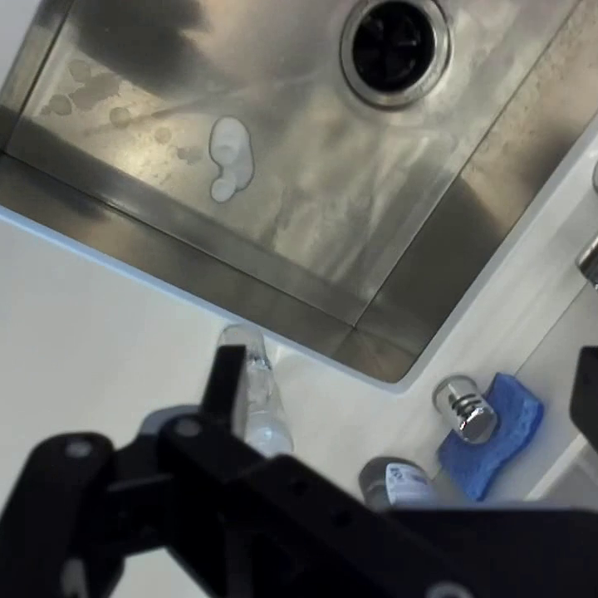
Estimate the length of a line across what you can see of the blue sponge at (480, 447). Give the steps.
True span ≈ 11.1 cm
Opposite edges: (454, 481), (527, 390)
Span in pixels = √((527 − 454)² + (481 − 390)²) = 117 px
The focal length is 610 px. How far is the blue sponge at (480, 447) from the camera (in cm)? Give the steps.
Depth = focal length × true span / span in pixels = 610 × 11.1 / 117 = 57.9 cm
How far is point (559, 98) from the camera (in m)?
0.664
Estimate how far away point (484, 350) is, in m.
0.581
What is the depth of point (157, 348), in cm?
51.2
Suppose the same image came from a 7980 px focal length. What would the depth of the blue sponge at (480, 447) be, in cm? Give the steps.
Depth = focal length × true span / span in pixels = 7980 × 11.1 / 117 = 757.1 cm
